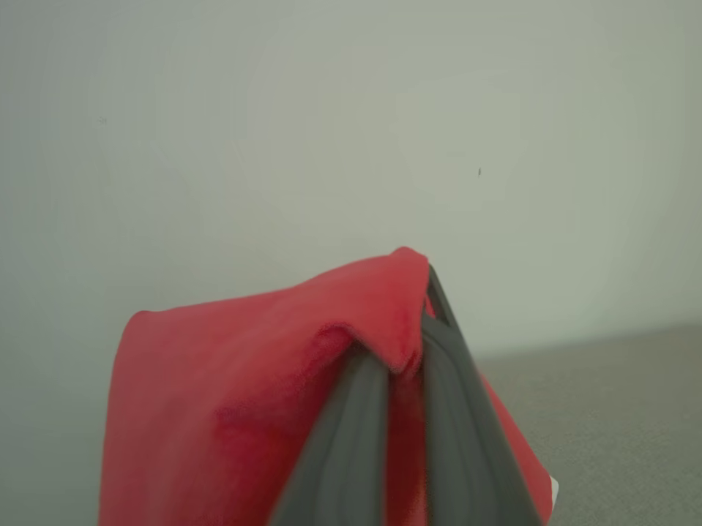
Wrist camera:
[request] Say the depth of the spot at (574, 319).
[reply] Approx. 533 millimetres.
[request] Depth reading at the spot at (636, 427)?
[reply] Approx. 324 millimetres.
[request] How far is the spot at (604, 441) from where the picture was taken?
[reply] Approx. 307 millimetres.
